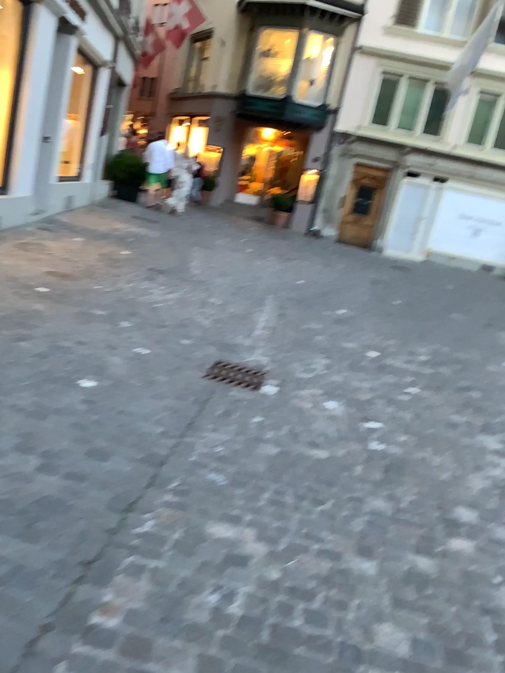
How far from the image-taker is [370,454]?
10.7 feet

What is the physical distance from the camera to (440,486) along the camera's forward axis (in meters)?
3.00

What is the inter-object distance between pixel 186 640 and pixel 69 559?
47cm

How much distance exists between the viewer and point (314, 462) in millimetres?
3009

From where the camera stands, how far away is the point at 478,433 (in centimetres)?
376

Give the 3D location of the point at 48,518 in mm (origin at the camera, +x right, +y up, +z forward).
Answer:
(-696, -623, 2109)

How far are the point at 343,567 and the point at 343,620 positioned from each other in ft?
0.92

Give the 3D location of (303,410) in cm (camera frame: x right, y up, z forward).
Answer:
(30, -44, 371)

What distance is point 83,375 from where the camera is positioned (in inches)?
134

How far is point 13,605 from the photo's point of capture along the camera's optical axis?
1695 millimetres

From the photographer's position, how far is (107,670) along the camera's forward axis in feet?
5.16

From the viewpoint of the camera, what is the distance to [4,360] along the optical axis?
333 cm

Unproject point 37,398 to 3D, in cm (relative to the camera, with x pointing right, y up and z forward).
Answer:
(-104, -30, 297)

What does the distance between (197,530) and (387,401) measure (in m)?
2.23

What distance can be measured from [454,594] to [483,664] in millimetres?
343

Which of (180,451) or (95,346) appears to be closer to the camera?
(180,451)

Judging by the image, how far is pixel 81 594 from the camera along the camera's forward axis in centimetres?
181

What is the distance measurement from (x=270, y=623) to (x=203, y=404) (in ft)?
5.59

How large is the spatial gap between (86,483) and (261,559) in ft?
2.42
